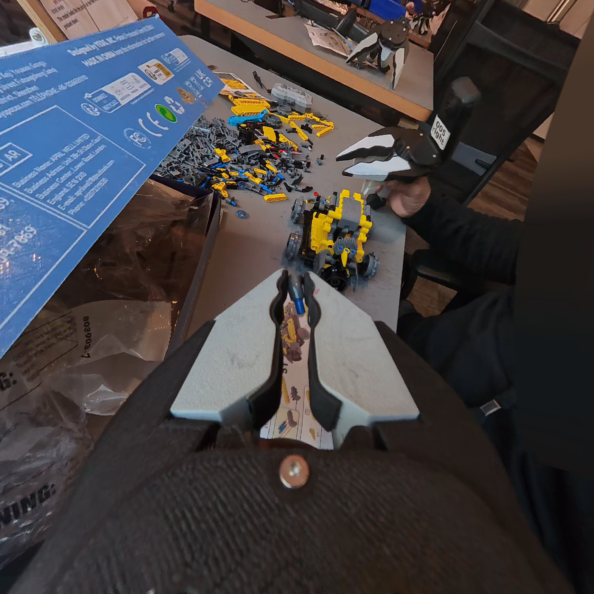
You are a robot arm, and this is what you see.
Tell me the distance between the instruction booklet at pixel [290, 347] and the spot at [79, 257]. (in cm) Format: JSON -> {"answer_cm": 21.2}
is the instruction booklet at pixel [290, 347] nearer to camera compared to the spot at [70, 22]
Format: JSON -> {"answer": true}
What is the depth value of the spot at [95, 160] in cm? Format: JSON -> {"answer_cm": 9.5}
Estimate how far from the lens the spot at [79, 257] is. (in cm) Format: JSON -> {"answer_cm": 7.8}
Determine whether the spot at [326, 155] or the spot at [167, 22] is closer to the camera. Format: JSON -> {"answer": "spot at [326, 155]"}
distance from camera to the spot at [63, 489] in cm? Format: JSON -> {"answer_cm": 12.1}
So how far away from us is the spot at [92, 107] in this picture in cm? Format: JSON -> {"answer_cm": 10.5}
